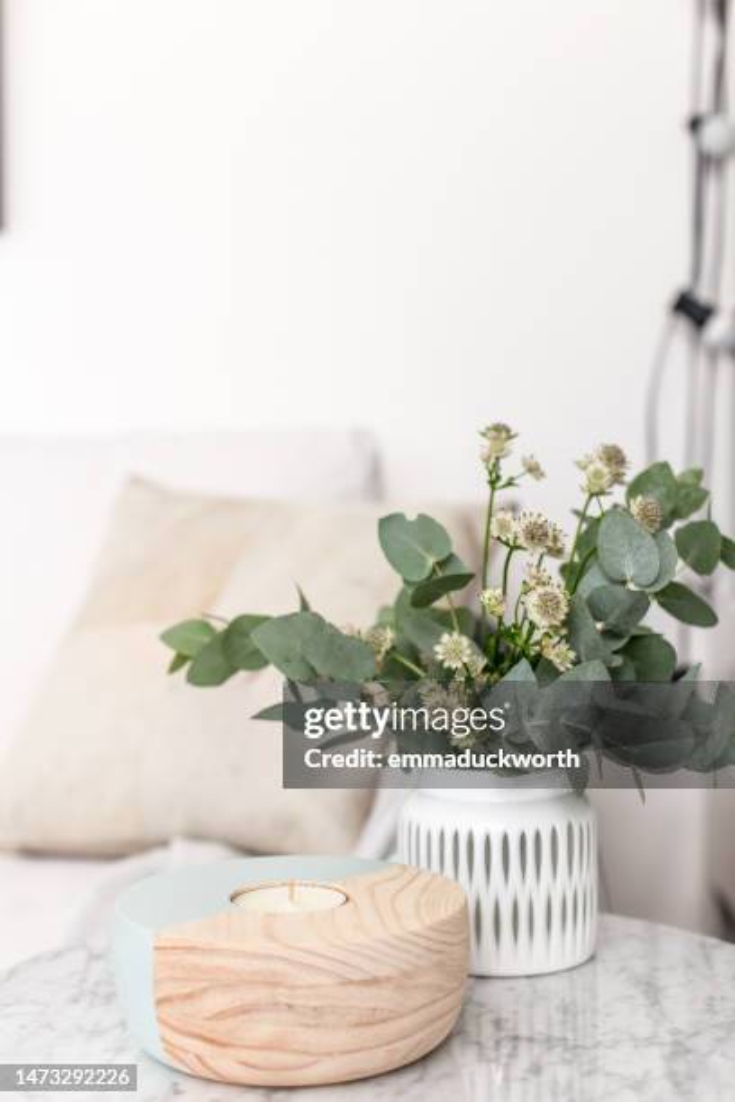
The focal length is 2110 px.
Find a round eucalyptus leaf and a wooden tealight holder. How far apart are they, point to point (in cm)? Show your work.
Round eucalyptus leaf: at (627, 550), depth: about 79.2 cm
Wooden tealight holder: at (290, 966), depth: about 70.9 cm
Difference in the image plane: about 18.7 cm
Depth difference = 79.2 - 70.9 = 8.3 cm
Distance = sqrt(difference in the image plane^2 + depth difference^2) = sqrt(18.7^2 + 8.3^2) = 20.5 cm
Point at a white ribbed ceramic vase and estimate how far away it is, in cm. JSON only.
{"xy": [512, 870], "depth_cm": 81.4}
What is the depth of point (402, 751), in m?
0.82
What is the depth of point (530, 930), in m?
0.82
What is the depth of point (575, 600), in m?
0.79
